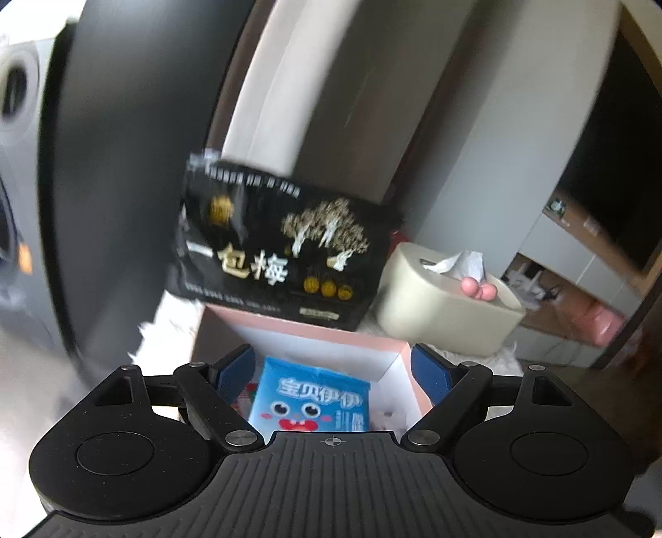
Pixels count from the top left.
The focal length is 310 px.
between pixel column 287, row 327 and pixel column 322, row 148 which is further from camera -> Pixel column 322, row 148
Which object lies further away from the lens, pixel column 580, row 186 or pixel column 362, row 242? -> Pixel column 580, row 186
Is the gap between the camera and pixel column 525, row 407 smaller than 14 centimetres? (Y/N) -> Y
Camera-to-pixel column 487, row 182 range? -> 91.8 centimetres
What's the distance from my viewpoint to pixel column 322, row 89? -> 31.1 centimetres
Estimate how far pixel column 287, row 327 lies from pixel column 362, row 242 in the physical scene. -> 13.6 centimetres
